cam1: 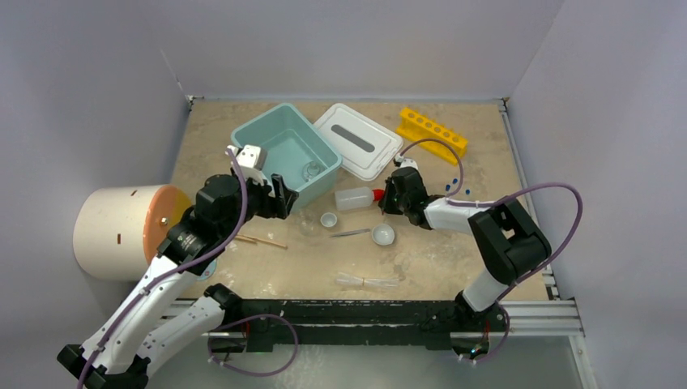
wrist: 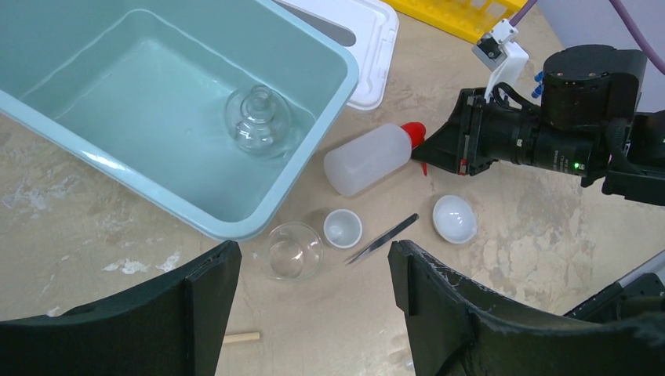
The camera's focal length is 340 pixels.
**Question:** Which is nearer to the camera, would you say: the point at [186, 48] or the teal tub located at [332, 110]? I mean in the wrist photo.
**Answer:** The teal tub located at [332, 110]

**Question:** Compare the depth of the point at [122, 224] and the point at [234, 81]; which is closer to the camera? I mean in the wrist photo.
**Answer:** The point at [122, 224]

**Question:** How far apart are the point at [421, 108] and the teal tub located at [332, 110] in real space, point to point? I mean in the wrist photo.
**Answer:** 26.3 cm

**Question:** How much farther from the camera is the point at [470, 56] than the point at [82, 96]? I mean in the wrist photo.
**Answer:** 20.4 cm

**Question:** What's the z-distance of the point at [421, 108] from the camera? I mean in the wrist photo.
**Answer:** 51.5 cm

